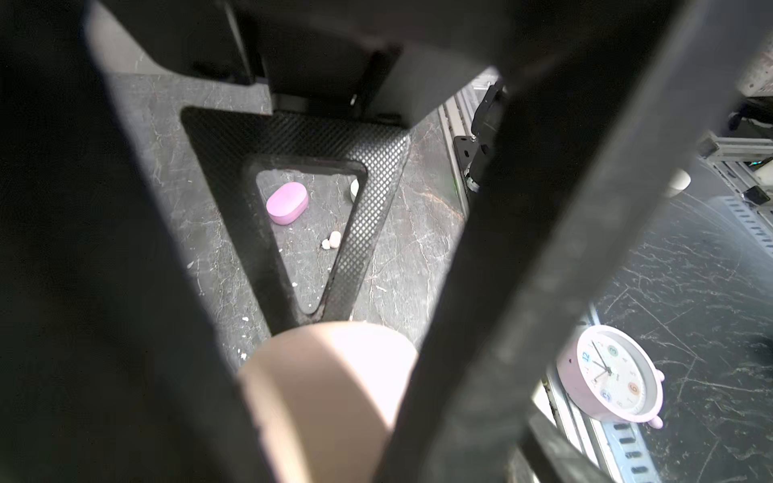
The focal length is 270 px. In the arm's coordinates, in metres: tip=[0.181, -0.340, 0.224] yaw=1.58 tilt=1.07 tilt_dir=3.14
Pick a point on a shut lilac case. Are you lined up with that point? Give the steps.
Shut lilac case: at (288, 203)
Where the gripper would land if it went straight down: (378, 414)
Gap right in the picture ~ -0.123 m
Gap up in the picture ~ 0.223 m
Picture right, in the arm's axes = (cos(yaw), sin(yaw)) = (cos(1.58), sin(1.58)) = (-0.009, 1.000)
Picture up, in the arm's axes = (-sin(yaw), cos(yaw)) = (-1.000, -0.009)
Move = gap right * picture right + gap up * picture up = -0.123 * (-0.009, 1.000) + 0.223 * (-1.000, -0.009) = (-0.222, -0.125) m
Goal = tip + move = (0.181, -0.340) + (-0.222, -0.125) = (-0.041, -0.465) m
Length of the move = sqrt((-0.222)**2 + (-0.125)**2) = 0.255 m
Lined up (within 0.02 m)? 0.255 >= 0.02, so no
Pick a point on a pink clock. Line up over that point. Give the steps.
Pink clock: at (610, 376)
Where the gripper would land if it went straight down: (378, 414)
Gap right in the picture ~ 0.242 m
Gap up in the picture ~ 0.028 m
Picture right, in the arm's axes = (cos(yaw), sin(yaw)) = (cos(1.58), sin(1.58)) = (-0.009, 1.000)
Picture up, in the arm's axes = (-sin(yaw), cos(yaw)) = (-1.000, -0.009)
Move = gap right * picture right + gap up * picture up = 0.242 * (-0.009, 1.000) + 0.028 * (-1.000, -0.009) = (-0.030, 0.242) m
Goal = tip + move = (0.181, -0.340) + (-0.030, 0.242) = (0.151, -0.098) m
Length of the move = sqrt((-0.030)**2 + 0.242**2) = 0.244 m
Lined up to begin with (within 0.02 m)? 0.244 >= 0.02, so no
